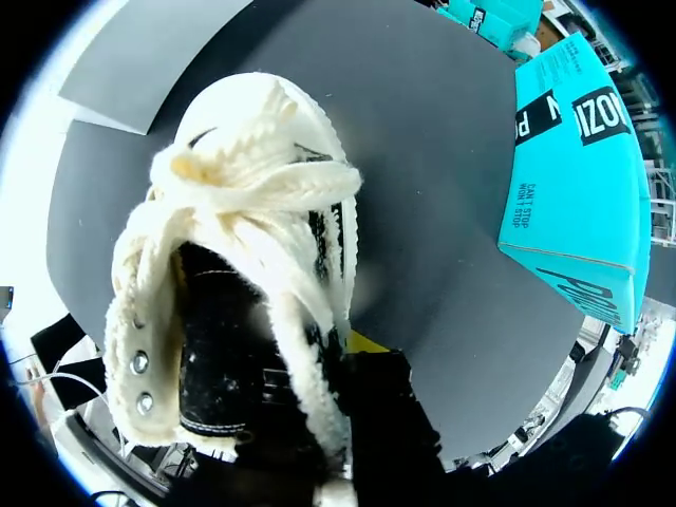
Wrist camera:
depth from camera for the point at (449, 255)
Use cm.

18.6 centimetres.

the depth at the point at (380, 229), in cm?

17.9 centimetres.

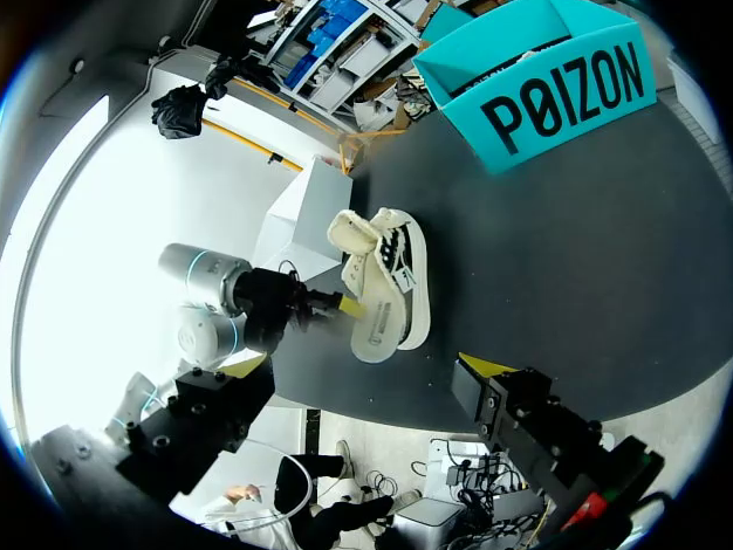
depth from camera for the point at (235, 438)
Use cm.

7.0 centimetres.

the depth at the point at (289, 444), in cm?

144.9 centimetres.

